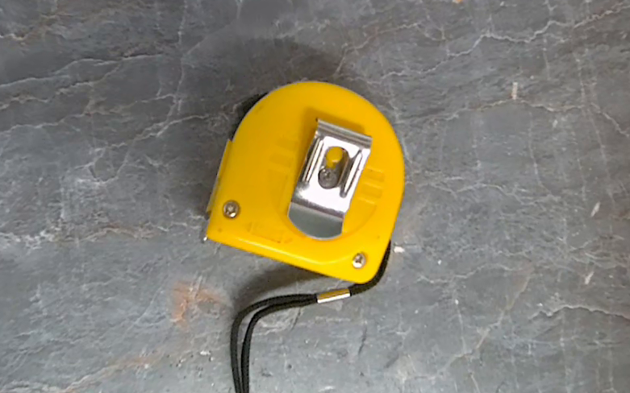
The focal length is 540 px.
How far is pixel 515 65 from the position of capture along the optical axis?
204mm

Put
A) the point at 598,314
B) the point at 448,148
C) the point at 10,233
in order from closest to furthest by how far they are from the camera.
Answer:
the point at 10,233
the point at 448,148
the point at 598,314

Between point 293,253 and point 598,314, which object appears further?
point 598,314

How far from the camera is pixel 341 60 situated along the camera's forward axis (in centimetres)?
18.8

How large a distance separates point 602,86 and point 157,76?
166 mm

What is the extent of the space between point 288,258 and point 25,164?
0.290ft

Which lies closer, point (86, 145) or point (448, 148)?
point (86, 145)

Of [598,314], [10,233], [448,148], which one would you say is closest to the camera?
[10,233]

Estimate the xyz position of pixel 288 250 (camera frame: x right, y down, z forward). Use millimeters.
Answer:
(-9, 14, 167)

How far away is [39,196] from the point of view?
168 mm

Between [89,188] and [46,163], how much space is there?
15mm

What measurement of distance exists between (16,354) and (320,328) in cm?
10.1

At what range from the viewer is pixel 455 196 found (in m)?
0.204

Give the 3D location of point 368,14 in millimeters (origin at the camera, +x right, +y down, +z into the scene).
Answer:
(18, -61, 188)

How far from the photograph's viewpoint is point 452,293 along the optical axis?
20.7 cm

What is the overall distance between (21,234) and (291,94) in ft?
0.316

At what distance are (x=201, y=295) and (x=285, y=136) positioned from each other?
61mm

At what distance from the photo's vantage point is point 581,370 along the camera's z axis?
224mm

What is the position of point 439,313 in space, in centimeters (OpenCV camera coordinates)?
(4.4, 3.9, 20.7)

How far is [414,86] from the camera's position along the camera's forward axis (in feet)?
0.640

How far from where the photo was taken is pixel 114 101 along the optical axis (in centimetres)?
17.0

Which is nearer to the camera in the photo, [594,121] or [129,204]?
[129,204]

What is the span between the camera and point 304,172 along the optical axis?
16.3cm
